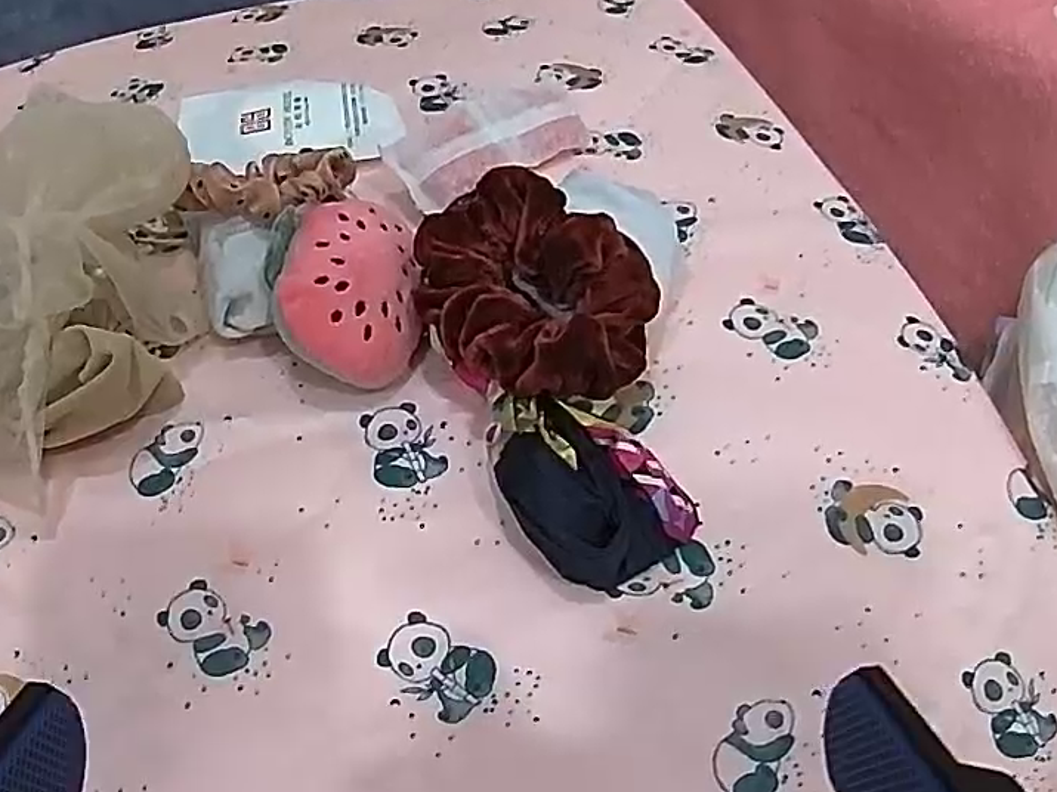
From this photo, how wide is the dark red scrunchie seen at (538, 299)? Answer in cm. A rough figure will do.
about 6 centimeters

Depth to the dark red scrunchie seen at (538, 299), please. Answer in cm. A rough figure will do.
about 29 centimeters

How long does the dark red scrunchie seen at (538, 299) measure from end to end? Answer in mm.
about 88 millimeters

